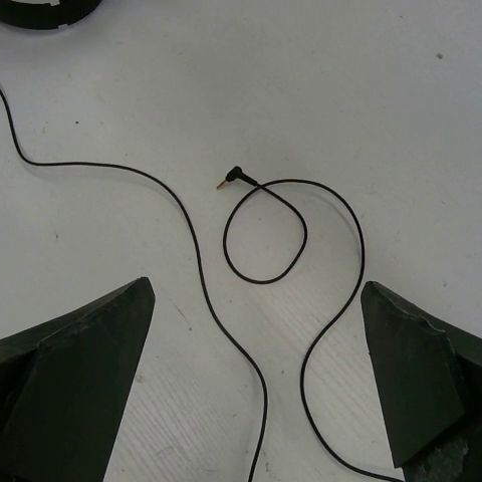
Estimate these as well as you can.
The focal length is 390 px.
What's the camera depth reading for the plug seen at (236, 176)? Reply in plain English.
Estimated at 302 mm.
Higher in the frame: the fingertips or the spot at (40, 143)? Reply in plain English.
In the frame, the spot at (40, 143) appears higher than the fingertips.
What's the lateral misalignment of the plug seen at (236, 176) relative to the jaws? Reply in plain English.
About 23 mm to the left.
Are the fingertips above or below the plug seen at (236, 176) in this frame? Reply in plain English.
In the frame, the fingertips are below the plug seen at (236, 176).
